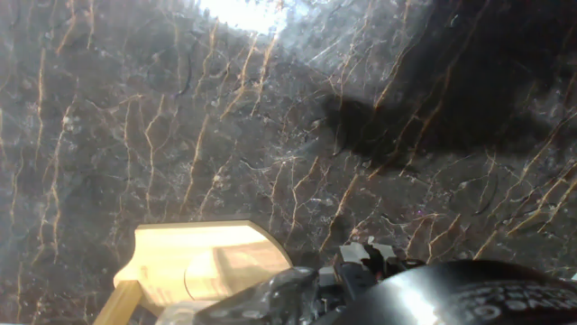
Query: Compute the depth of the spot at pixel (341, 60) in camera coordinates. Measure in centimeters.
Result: 33.3 cm
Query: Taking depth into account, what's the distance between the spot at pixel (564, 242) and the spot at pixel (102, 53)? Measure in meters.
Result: 0.459 m
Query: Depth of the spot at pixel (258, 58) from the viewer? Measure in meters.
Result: 0.338 m
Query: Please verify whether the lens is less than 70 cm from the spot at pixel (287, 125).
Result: yes
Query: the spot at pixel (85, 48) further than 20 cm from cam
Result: yes
